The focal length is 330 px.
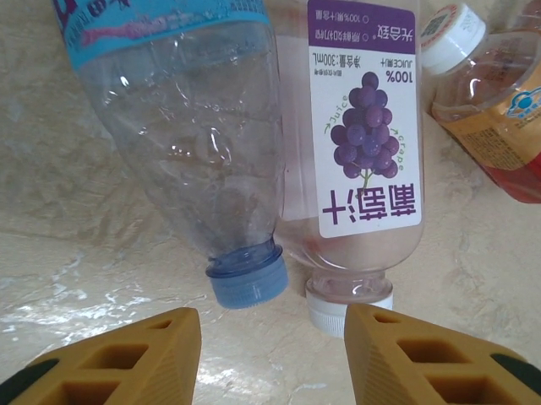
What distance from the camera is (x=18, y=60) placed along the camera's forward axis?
12.8 centimetres

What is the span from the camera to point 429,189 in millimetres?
203

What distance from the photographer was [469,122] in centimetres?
16.8

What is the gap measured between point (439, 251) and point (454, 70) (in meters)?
0.110

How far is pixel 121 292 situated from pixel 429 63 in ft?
0.598

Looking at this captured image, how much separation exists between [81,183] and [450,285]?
0.729ft

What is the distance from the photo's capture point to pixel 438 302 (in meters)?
0.211

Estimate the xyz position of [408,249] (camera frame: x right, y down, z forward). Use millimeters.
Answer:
(63, 22, 146)

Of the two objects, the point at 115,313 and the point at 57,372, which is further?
the point at 115,313

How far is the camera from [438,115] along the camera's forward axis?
7.26 inches

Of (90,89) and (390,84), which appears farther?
(390,84)

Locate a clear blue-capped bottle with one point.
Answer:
(190, 126)

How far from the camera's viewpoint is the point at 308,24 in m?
0.124

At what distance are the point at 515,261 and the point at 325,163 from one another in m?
0.195

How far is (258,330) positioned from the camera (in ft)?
0.557

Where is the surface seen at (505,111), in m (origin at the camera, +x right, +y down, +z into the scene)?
(0.114, -0.042, 0.156)

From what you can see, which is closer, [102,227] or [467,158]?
[102,227]

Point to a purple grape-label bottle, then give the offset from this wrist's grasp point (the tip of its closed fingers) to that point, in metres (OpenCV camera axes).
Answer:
(363, 161), offset (0.039, -0.050, 0.043)

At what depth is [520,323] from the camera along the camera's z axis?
24.1 centimetres
